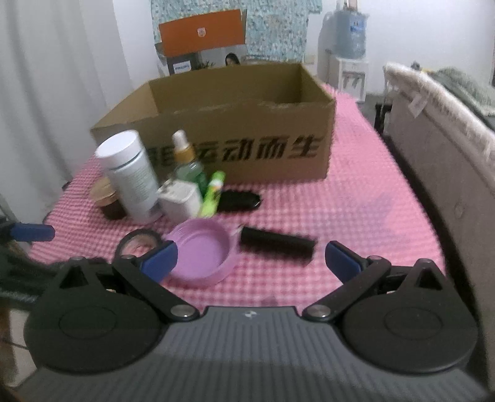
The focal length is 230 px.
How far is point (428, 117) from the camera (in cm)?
46.4
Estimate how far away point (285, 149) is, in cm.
28.0
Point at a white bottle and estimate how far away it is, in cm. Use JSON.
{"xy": [131, 176], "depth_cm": 23.2}
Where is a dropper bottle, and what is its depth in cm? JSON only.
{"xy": [187, 164], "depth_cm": 25.4}
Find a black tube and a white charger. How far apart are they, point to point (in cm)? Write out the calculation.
Black tube: at (277, 243), depth: about 23.3 cm
White charger: at (182, 198), depth: about 23.9 cm
Difference across the image: about 10.9 cm
Depth difference = 23.9 - 23.3 = 0.6 cm
Straight-line distance = sqrt(difference across the image^2 + depth difference^2) = sqrt(10.9^2 + 0.6^2) = 10.9 cm
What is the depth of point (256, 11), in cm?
139.1
